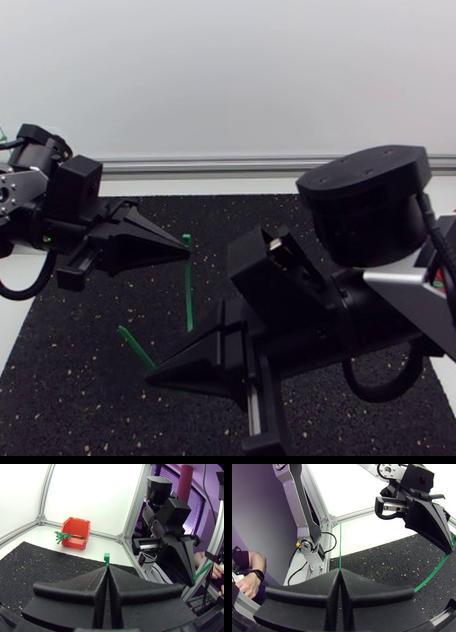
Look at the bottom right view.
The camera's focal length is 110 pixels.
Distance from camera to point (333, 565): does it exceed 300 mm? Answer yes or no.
yes

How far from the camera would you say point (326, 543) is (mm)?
498 mm

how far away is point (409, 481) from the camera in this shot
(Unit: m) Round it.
0.12 m

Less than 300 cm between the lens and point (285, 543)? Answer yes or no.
yes

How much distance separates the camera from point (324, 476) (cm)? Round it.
55 cm

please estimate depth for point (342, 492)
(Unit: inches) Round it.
25 in

